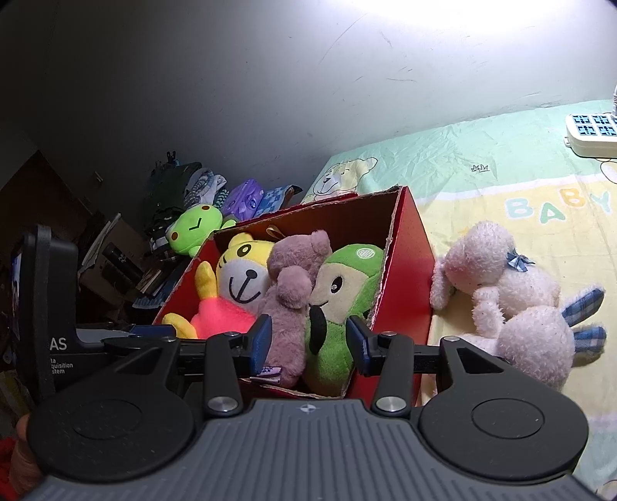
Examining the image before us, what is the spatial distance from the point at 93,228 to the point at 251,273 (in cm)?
125.4

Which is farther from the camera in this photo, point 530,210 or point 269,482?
point 530,210

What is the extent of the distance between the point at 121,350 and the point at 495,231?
29.1 centimetres

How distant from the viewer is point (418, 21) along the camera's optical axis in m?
0.388

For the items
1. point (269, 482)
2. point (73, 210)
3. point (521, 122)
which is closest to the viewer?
point (269, 482)

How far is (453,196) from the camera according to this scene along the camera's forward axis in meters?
0.380

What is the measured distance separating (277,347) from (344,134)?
0.599m

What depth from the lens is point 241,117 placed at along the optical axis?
0.740m

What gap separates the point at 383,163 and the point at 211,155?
0.613 meters

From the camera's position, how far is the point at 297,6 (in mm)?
444

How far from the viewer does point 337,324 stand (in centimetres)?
20.3

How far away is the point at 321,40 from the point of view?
1.623ft

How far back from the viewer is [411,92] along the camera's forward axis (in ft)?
1.693

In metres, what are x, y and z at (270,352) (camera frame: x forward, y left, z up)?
(0.194, 0.028, -0.072)

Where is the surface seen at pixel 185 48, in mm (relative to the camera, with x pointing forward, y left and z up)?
(602, 348, 563)

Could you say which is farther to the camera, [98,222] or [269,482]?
[98,222]

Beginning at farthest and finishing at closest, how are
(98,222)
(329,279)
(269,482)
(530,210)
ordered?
(98,222) → (530,210) → (329,279) → (269,482)

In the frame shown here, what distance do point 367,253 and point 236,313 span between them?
0.504 ft

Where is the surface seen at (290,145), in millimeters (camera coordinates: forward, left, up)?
(758, 54, 290)

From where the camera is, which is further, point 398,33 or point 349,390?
point 398,33

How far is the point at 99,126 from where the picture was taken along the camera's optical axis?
1.017 meters

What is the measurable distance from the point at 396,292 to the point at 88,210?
2757 millimetres

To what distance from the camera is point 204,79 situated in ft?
2.209
